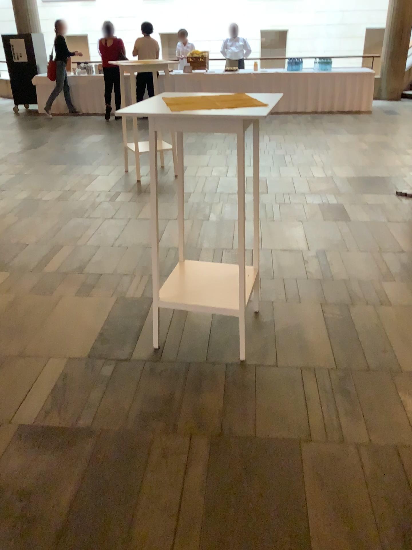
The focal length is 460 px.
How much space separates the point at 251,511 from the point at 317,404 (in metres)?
0.62

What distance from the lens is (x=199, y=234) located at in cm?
383

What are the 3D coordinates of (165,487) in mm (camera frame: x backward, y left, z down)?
(-1658, 151, 777)

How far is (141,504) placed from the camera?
160cm

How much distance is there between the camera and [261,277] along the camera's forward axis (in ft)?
9.99

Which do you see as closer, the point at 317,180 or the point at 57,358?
the point at 57,358

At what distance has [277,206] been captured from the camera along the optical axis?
14.0 feet

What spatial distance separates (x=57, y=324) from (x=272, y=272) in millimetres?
1424

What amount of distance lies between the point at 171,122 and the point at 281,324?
129 cm

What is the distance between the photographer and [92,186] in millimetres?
4852

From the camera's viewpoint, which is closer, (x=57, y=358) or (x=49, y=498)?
(x=49, y=498)

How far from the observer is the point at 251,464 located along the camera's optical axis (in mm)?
1743

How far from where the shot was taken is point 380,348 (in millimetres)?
2375

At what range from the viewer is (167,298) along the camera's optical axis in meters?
2.31

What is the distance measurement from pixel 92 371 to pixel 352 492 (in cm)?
128

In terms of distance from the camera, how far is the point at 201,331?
253 centimetres

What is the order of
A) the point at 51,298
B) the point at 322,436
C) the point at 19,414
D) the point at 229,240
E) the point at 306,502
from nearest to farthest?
the point at 306,502, the point at 322,436, the point at 19,414, the point at 51,298, the point at 229,240

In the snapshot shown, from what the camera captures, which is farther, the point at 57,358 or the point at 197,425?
the point at 57,358

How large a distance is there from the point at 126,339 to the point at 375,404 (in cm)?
129

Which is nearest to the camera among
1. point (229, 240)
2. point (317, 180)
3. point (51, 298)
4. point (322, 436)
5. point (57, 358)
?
point (322, 436)

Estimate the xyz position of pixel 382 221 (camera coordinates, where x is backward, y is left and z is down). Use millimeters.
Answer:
(-3898, -1495, -444)

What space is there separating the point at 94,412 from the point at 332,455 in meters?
1.01

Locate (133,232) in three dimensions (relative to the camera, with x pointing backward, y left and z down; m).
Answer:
(-3.75, 0.61, -0.34)
